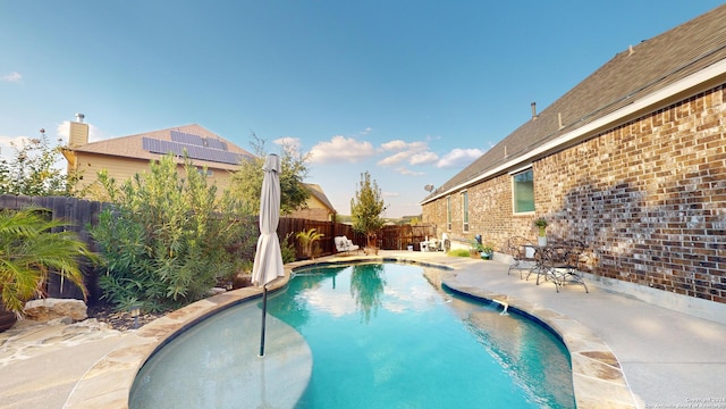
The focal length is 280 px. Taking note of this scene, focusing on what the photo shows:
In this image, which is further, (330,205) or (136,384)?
(330,205)

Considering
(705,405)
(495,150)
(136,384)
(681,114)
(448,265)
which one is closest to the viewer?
(705,405)

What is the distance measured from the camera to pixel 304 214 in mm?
23844

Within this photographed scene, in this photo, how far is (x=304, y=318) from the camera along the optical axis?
546 centimetres

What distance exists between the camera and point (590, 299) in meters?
5.20

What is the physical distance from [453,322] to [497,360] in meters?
1.44

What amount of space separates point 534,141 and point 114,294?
11.4m

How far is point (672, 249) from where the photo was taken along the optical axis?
4457 mm

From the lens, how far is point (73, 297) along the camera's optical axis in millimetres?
4664

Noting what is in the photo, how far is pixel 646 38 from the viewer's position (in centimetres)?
881

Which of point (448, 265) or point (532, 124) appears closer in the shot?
point (448, 265)

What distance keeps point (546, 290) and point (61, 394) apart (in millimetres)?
7529

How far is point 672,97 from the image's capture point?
175 inches

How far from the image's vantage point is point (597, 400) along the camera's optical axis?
2.19 meters

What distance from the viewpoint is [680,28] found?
689 cm

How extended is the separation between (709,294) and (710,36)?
439 centimetres

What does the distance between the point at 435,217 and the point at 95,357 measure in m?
19.4

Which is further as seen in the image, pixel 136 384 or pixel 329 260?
pixel 329 260

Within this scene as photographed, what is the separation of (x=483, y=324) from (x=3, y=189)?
30.2 feet

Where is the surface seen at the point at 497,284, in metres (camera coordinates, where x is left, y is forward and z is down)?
(-3.24, 6.72, 1.93)

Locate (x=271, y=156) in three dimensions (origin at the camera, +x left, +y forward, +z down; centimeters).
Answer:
(130, 397, -69)

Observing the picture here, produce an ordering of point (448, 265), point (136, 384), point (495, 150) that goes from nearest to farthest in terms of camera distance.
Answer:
point (136, 384) → point (448, 265) → point (495, 150)

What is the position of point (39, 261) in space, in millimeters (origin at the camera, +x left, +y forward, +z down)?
(4252, 3664, 752)
